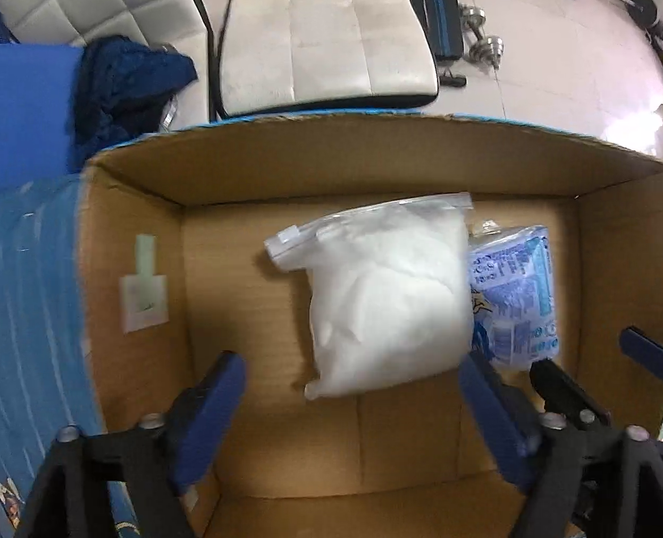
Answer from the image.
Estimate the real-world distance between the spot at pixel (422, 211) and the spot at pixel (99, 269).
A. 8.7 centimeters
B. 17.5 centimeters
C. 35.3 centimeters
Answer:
B
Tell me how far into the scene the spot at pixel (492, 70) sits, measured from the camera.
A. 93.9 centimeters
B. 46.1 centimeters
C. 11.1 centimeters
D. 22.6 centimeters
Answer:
A
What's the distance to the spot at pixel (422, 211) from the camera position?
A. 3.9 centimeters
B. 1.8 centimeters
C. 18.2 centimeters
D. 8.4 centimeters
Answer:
C
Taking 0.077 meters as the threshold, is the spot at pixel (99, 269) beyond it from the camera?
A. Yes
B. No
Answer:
A
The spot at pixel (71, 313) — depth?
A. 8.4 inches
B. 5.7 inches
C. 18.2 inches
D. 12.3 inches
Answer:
A
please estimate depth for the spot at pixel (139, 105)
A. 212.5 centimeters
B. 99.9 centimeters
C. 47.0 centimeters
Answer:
C
